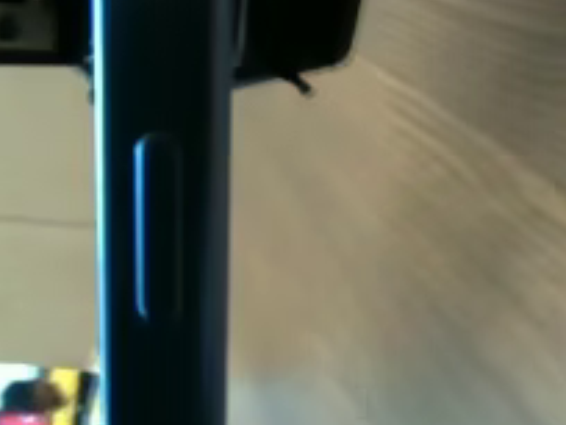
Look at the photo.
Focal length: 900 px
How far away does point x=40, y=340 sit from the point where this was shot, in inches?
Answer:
~35.6 in
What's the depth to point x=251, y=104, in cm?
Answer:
~75.3 cm
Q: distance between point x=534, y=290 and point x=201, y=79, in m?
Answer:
~0.256 m
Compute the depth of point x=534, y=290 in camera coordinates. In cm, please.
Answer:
~30.1 cm
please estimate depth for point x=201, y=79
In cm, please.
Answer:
~6.2 cm
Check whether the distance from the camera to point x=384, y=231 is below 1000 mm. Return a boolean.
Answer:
true
